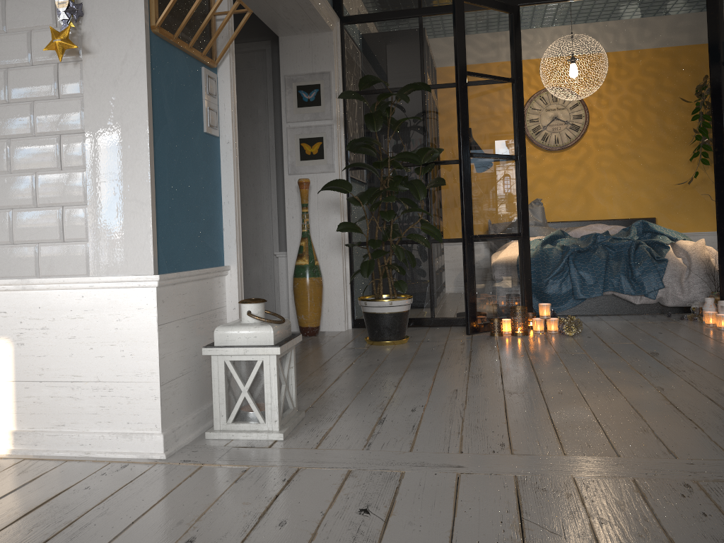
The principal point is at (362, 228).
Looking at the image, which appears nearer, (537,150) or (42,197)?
(42,197)

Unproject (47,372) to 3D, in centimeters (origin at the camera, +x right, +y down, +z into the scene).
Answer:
(-107, 49, 212)

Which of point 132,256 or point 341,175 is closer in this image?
point 132,256

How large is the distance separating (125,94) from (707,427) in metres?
2.24

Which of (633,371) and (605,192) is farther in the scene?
(605,192)

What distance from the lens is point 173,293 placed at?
216 centimetres

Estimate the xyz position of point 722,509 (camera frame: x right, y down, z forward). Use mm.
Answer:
(871, 678, 1512)

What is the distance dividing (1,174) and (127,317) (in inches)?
26.2

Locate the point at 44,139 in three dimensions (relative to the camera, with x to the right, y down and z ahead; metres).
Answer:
(-1.06, -0.30, 2.10)

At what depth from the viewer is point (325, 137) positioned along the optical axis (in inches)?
183

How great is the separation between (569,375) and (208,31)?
2.23 metres

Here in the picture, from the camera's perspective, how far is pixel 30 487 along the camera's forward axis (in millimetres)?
1834

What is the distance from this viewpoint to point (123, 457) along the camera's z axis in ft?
6.69

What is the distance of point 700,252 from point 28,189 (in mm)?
4568

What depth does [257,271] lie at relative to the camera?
5146 mm

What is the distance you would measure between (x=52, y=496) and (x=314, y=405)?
1081mm

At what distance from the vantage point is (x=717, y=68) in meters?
4.27

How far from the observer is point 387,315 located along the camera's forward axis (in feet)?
12.9

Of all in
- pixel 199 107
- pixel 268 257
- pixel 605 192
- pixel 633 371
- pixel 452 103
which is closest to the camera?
pixel 199 107

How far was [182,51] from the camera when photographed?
2306 millimetres

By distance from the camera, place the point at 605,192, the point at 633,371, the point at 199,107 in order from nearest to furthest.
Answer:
the point at 199,107 < the point at 633,371 < the point at 605,192

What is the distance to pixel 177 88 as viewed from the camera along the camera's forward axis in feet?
7.40

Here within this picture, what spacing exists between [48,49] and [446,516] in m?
1.85
